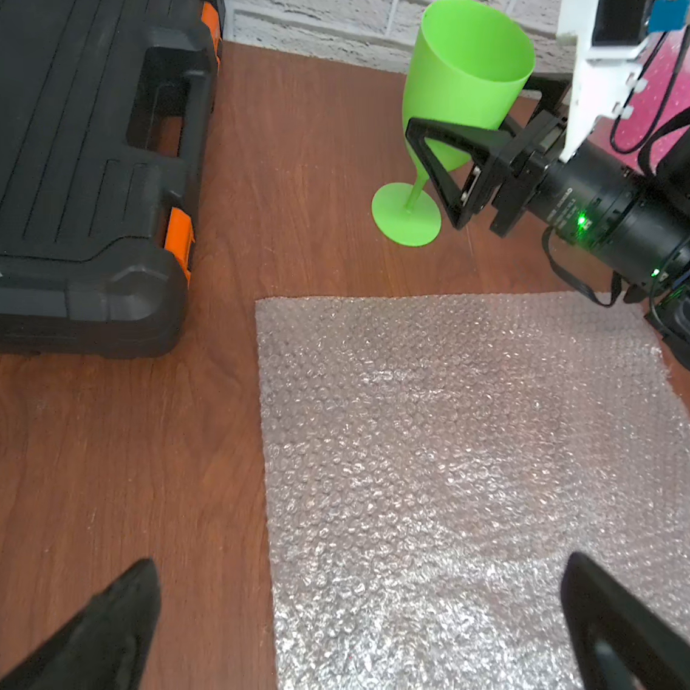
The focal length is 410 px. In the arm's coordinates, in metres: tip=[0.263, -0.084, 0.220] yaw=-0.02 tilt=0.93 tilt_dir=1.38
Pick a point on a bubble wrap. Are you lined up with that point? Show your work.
Bubble wrap: pixel (480, 438)
Spot straight below the gripper: (298, 551)
Error right in the image ~ 0.141 m
Error up in the image ~ 0.077 m
Image right, in the arm's axes = (cos(yaw), sin(yaw)) = (cos(-0.02), sin(-0.02)) = (1.000, -0.020)
Image up, in the arm's axes = (-sin(yaw), cos(yaw)) = (0.020, 1.000)
Move = error right * image right + error up * image up = 0.141 * (1.000, -0.020) + 0.077 * (0.020, 1.000) = (0.143, 0.074) m
Target = tip + move = (0.263, -0.084) + (0.143, 0.074) = (0.406, -0.010) m
Length of the move = sqrt(0.143**2 + 0.074**2) = 0.161 m
Lined up (within 0.02 m)? 0.161 >= 0.02, so no
